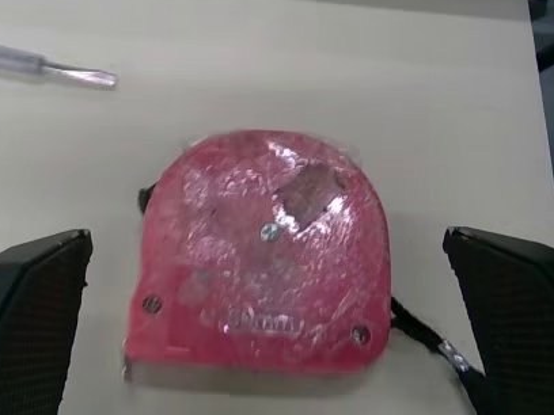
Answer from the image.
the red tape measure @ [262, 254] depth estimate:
12.4 centimetres
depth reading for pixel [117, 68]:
15.1 centimetres
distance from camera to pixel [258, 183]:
13.1 centimetres
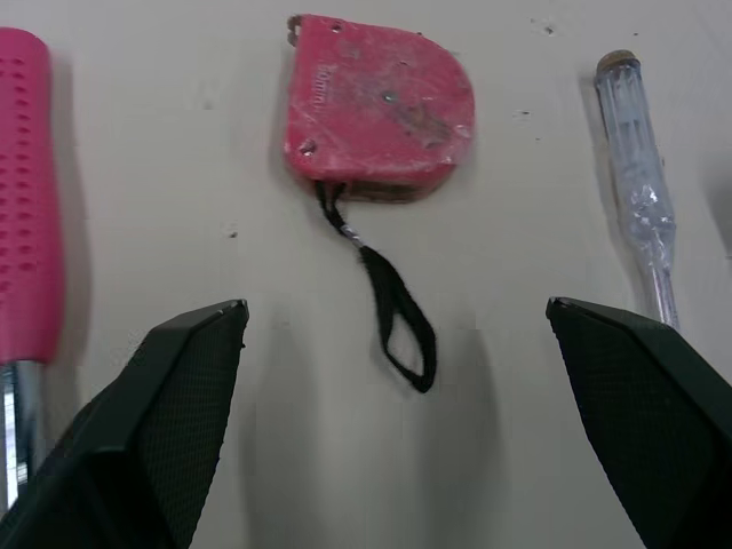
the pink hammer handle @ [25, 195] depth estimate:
12.1 centimetres
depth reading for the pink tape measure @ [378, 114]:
13.7 centimetres
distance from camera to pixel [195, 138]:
14.6 centimetres
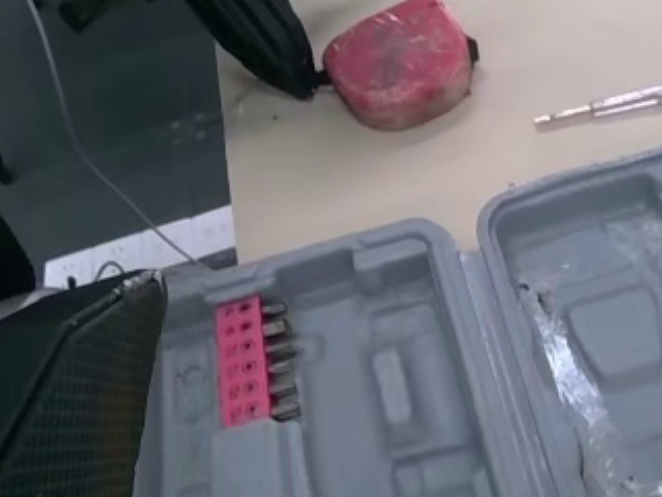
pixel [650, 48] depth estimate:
32.5 centimetres
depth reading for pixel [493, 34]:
35.4 centimetres
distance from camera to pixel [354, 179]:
32.4 centimetres
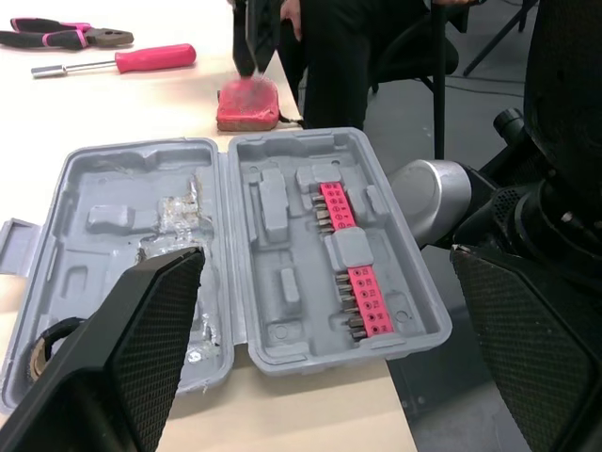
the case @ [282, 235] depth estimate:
25.8 centimetres
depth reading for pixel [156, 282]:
7.2 centimetres
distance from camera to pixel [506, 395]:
7.8 centimetres
